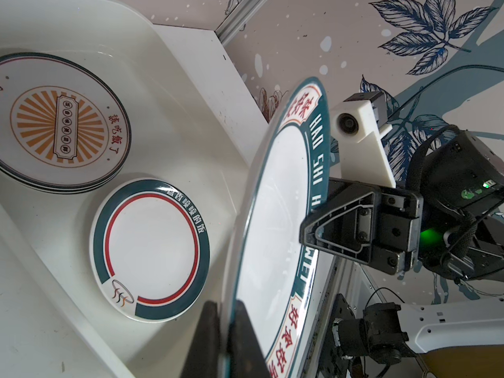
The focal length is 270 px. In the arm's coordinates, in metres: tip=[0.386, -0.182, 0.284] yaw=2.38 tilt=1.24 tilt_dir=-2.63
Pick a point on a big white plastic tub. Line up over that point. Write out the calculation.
Big white plastic tub: pixel (193, 93)
Where the gripper would land: (34, 361)
Gap right in the image ≈ 0.093 m
Gap up in the image ≈ 0.355 m
Image right, in the arm's axes = (cos(yaw), sin(yaw)) = (cos(2.38), sin(2.38)) = (-0.724, 0.690)
Image up, in the arm's axes = (-sin(yaw), cos(yaw)) = (-0.690, -0.724)
Move = gap right × image right + gap up × image up = 0.093 × (-0.724, 0.690) + 0.355 × (-0.690, -0.724) = (-0.312, -0.193) m
Target = tip + move = (0.386, -0.182) + (-0.312, -0.193) = (0.074, -0.375) m
Distance to move = √((-0.312)² + (-0.193)²) = 0.367 m
Already lined up (within 0.02 m)? 0.367 ≥ 0.02, so no
